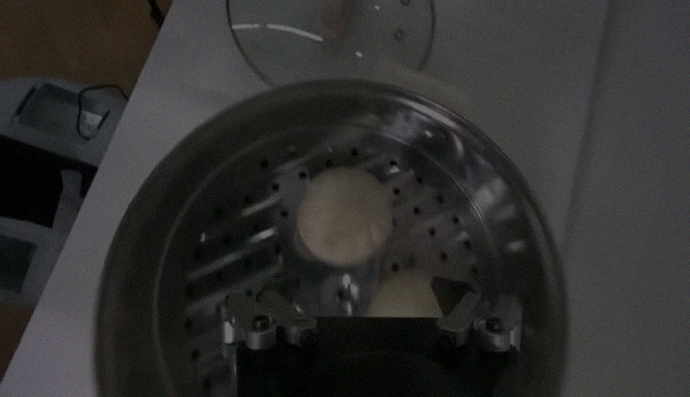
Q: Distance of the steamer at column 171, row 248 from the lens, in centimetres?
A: 27.2 cm
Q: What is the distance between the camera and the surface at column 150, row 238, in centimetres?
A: 24.1 cm
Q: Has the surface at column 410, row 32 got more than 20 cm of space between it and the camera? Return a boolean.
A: true
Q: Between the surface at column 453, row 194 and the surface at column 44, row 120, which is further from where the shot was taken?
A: the surface at column 44, row 120
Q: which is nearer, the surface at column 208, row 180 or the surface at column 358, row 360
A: the surface at column 358, row 360
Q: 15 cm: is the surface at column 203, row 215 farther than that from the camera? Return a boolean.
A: true
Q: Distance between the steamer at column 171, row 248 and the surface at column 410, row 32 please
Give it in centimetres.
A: 41.2 cm
